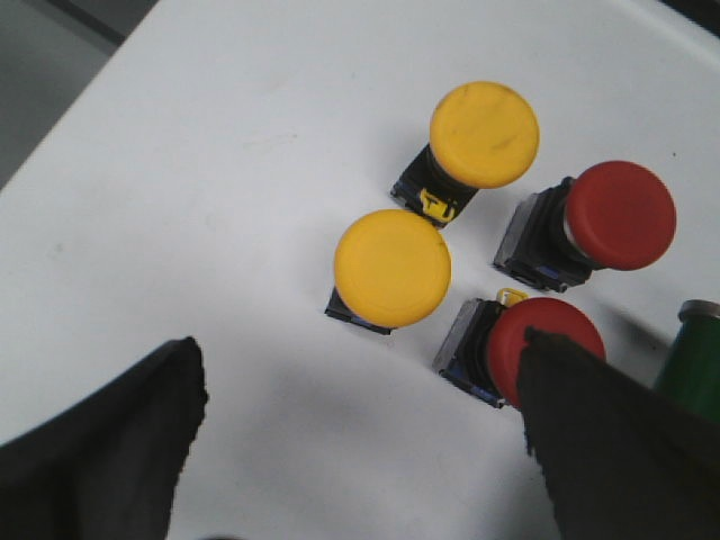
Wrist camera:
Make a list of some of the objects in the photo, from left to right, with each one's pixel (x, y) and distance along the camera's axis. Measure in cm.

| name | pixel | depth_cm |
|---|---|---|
| yellow push button | [393, 269] | 17.6 |
| yellow push button | [484, 135] | 18.8 |
| red push button | [506, 342] | 17.7 |
| red push button | [619, 214] | 18.9 |
| green cylinder | [690, 377] | 19.1 |

